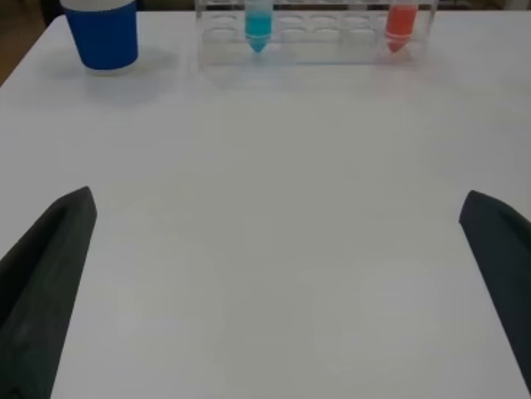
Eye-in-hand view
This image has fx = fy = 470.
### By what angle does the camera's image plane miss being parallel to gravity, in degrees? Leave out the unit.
41

